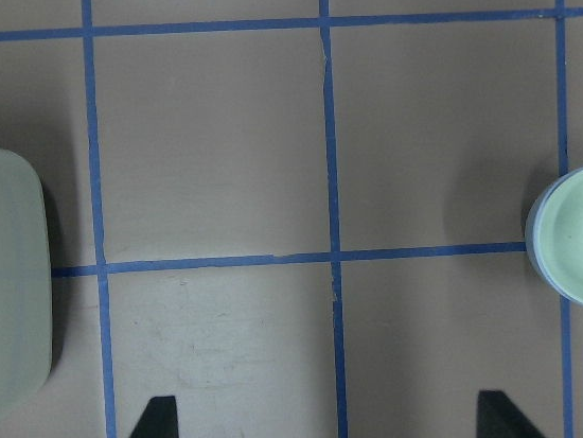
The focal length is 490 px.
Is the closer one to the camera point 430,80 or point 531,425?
point 531,425

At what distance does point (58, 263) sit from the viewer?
49.7 cm

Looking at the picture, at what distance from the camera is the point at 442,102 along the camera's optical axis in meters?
0.503

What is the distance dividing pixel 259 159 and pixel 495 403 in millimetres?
391

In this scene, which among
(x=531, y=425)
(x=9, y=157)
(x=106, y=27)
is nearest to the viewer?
(x=531, y=425)

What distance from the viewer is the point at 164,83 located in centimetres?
49.5

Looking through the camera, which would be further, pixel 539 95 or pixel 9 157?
pixel 539 95

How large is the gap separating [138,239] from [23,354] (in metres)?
0.145

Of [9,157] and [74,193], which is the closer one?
[9,157]

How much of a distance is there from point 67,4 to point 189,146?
7.31 inches

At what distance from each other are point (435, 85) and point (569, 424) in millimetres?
385

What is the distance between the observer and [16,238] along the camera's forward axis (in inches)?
16.72

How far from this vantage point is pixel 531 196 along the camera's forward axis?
1.673ft

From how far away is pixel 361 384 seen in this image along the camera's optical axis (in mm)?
509

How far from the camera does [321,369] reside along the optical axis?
507mm

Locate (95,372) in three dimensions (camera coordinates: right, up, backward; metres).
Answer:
(-0.201, -0.158, -0.500)

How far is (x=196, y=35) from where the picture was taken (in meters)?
0.494

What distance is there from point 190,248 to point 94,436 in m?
0.219

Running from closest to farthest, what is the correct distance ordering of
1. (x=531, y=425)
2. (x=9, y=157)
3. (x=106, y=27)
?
(x=531, y=425) → (x=9, y=157) → (x=106, y=27)

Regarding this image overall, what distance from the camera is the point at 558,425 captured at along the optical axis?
0.517 meters

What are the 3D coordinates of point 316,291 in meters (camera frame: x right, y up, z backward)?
(0.026, -0.074, -0.505)

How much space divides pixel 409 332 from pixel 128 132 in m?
0.353

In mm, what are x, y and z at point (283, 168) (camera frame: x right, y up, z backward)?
(-8, 52, -500)
